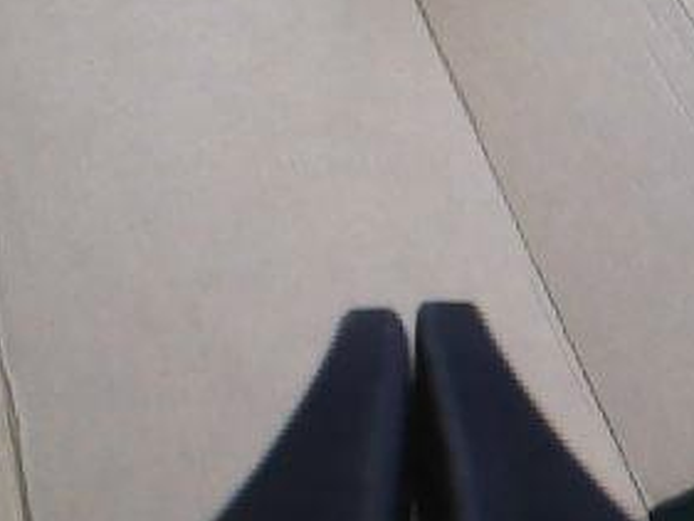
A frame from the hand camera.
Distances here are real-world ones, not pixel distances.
distance from the spot at pixel (87, 312) to the spot at pixel (18, 114) is roughly 7.5 cm
From the lens, the spot at pixel (87, 312) is about 38.1 cm away.
Of the spot at pixel (295, 448) and the spot at pixel (359, 285), nearest the camera position is the spot at pixel (295, 448).
Of the spot at pixel (426, 354) and the spot at pixel (18, 114), nearest the camera position is the spot at pixel (426, 354).
The range from the camera to the spot at pixel (682, 413) is 39.5 cm.
From the lens, the spot at pixel (527, 312) is about 40.5 cm away.
